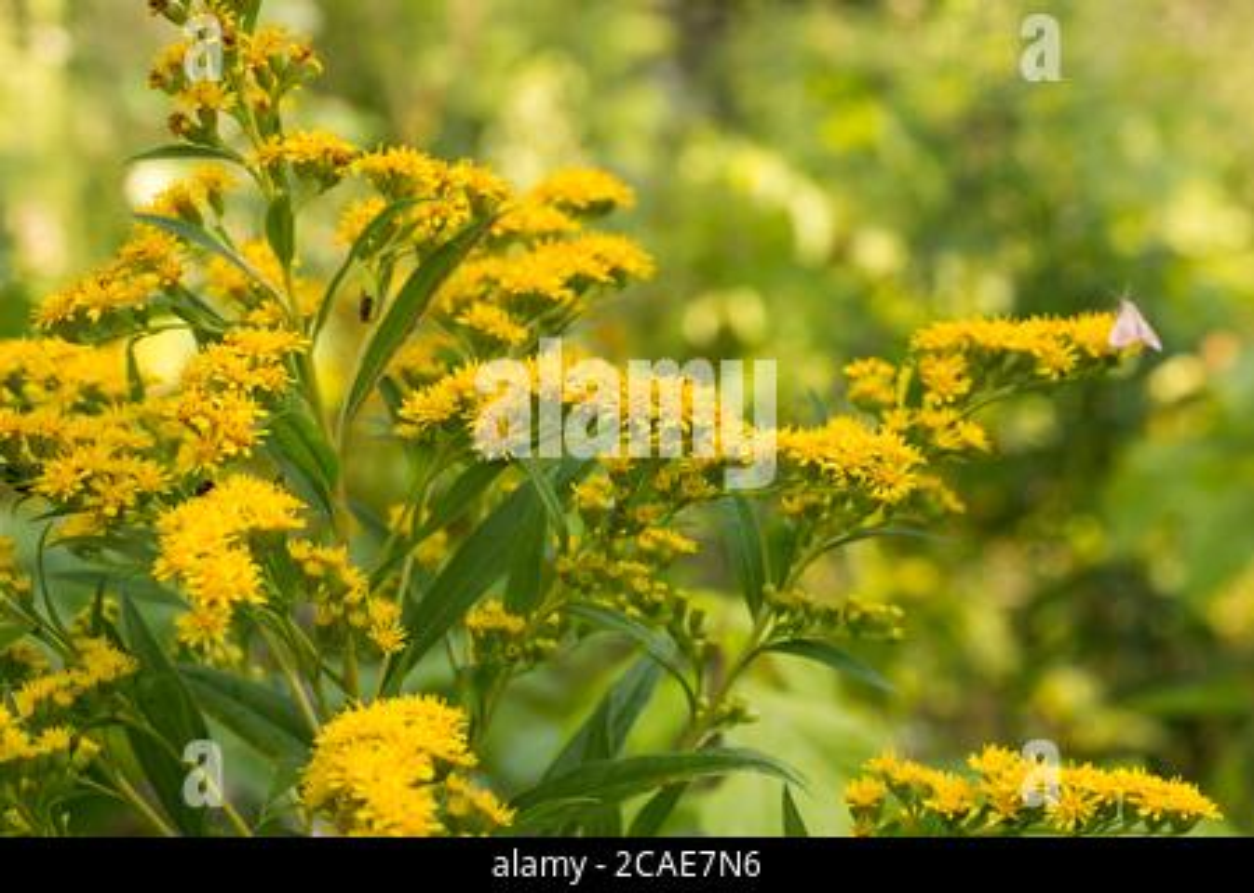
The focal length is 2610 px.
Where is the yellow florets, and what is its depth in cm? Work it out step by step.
Position in the image: (1020, 799)
Edges: (847, 793), (1219, 810)
Apparent size = sqrt((1219 - 847)**2 + (810 - 793)**2) = 372 px
Physical size ~ 6.8 cm
Depth = focal length * physical size / apparent size = 2610 * 6.8 / 372 = 47.7 cm
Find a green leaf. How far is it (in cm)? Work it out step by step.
Position in the image: (649, 774)
Edges: (515, 799), (786, 766)
Apparent size = sqrt((786 - 515)**2 + (799 - 766)**2) = 273 px
Physical size ~ 5.0 cm
Depth = focal length * physical size / apparent size = 2610 * 5.0 / 273 = 47.8 cm
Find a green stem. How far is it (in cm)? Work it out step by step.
Position in the image: (724, 687)
Edges: (685, 749), (769, 615)
Apparent size = sqrt((769 - 685)**2 + (749 - 615)**2) = 158 px
Physical size ~ 3.2 cm
Depth = focal length * physical size / apparent size = 2610 * 3.2 / 158 = 52.9 cm
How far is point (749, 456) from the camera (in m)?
0.498
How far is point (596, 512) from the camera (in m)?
0.510
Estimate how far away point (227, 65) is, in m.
0.507
